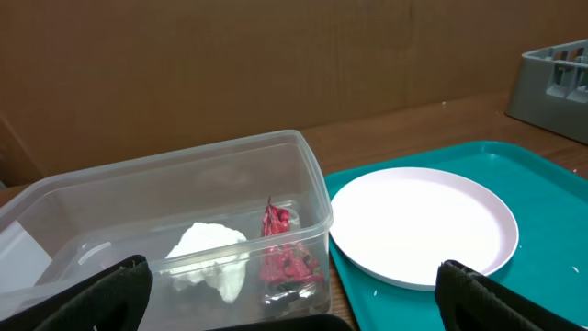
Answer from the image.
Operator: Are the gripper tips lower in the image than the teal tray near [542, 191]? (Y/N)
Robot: Y
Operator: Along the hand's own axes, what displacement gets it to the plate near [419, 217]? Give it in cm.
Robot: 14.2 cm to the right, 12.8 cm down and 20.7 cm forward
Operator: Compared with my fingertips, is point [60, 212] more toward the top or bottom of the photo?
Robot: top
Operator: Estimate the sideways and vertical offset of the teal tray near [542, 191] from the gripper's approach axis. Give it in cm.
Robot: 29.3 cm to the right and 10.8 cm down
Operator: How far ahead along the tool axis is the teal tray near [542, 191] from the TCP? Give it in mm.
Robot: 231 mm
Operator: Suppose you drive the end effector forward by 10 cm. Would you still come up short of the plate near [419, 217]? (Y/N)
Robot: Y
